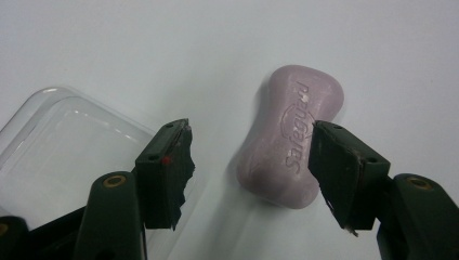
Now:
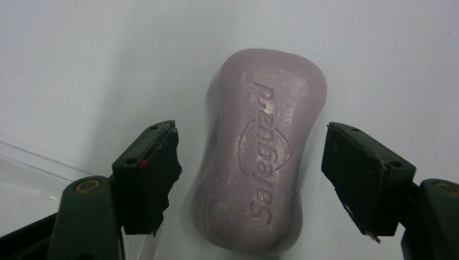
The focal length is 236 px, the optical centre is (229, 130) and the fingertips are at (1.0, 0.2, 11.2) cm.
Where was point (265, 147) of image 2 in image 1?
[300, 122]
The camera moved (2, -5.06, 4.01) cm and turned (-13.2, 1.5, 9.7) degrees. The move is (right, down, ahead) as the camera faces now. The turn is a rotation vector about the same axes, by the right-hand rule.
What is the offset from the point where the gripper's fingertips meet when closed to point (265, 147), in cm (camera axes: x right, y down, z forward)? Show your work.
Match in image 1: (300, 122)
Lens distortion: small
Without the rotation = (300, 122) rotated by (13.2, -1.5, -9.7) degrees = (289, 55)
Parallax in y = 55 - 147 = -92 px
Pixels from centre = 55 - 130 = -75 px
Depth = (focal length * move down - pixels from centre * move ahead) / parallax = (236 * (-5.06) - (-75) * 4.01) / (-92) = (-1194.16 - (-300.75)) / (-92) = -893.41 / (-92) = 9.7 cm
Right of the camera = (x - centre x) * depth / focal length = (265 - 229) * 9.7 / 236 = 1.5 cm
Down from the camera = (y - centre y) * depth / focal length = (147 - 130) * 9.7 / 236 = 0.7 cm
From the fingertips = (right, down, depth) - fingertips = (1.5, 0.7, 9.7) - (1.0, 0.2, 11.2) = (0.5, 0.5, -1.5) cm
Is that point where the fingertips would close? yes
